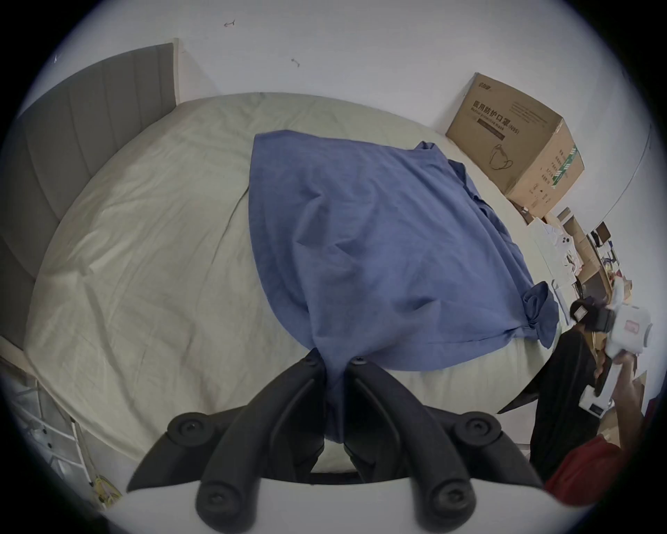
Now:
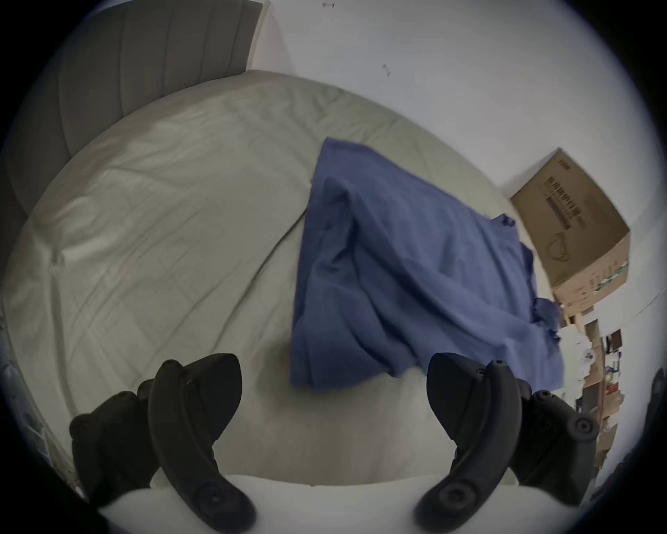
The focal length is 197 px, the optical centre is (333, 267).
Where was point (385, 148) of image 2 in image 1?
[303, 127]
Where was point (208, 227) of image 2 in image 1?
[195, 207]
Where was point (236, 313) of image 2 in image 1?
[223, 238]
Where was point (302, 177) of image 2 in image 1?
[244, 165]
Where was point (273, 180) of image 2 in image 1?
[226, 172]
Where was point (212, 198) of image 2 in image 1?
[193, 193]
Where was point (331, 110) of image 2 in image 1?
[256, 114]
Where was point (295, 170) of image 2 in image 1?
[239, 162]
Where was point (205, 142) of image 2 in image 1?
[173, 166]
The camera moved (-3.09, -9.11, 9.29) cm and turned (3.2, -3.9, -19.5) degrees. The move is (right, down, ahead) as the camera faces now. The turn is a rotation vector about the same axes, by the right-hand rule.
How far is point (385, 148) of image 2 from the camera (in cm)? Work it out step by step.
In image 1: (303, 127)
Lens distortion: too large to triangulate
Depth by eye ≈ 33.3 cm
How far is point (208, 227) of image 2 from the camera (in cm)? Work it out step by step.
In image 1: (195, 207)
Lens distortion: too large to triangulate
Depth by eye ≈ 14.1 cm
